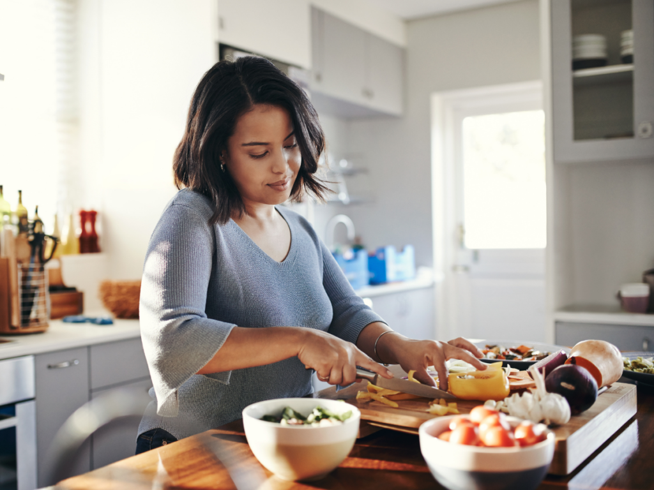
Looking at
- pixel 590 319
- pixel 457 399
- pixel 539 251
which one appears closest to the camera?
pixel 457 399

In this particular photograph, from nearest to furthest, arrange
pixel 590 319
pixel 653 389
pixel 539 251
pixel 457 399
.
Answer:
pixel 457 399 < pixel 653 389 < pixel 590 319 < pixel 539 251

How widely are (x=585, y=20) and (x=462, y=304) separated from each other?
216 centimetres

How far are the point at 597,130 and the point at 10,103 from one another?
2708mm

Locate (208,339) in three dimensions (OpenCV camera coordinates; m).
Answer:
(-0.19, 0.15, 0.94)

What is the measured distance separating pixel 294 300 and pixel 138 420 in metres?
1.34

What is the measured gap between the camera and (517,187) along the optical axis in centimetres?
406

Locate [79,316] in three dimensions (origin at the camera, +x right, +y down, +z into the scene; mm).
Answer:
(-1038, 301, 2492)

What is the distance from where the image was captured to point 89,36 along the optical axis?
9.90 feet

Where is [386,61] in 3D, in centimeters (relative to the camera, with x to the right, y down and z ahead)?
(42, -128, 413)

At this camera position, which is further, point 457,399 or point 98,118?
point 98,118

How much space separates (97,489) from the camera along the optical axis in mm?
730

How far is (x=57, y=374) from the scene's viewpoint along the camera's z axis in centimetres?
200

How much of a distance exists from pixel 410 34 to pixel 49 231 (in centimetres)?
286

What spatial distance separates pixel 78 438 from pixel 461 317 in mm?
2895

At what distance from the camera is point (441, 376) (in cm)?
105

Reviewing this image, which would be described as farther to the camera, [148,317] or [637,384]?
[637,384]

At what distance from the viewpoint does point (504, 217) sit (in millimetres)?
4129

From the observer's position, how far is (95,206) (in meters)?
3.04

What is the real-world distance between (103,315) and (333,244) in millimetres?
2060

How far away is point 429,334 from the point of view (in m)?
4.21

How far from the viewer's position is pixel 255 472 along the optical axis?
0.78 metres

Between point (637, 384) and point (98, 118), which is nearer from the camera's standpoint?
point (637, 384)
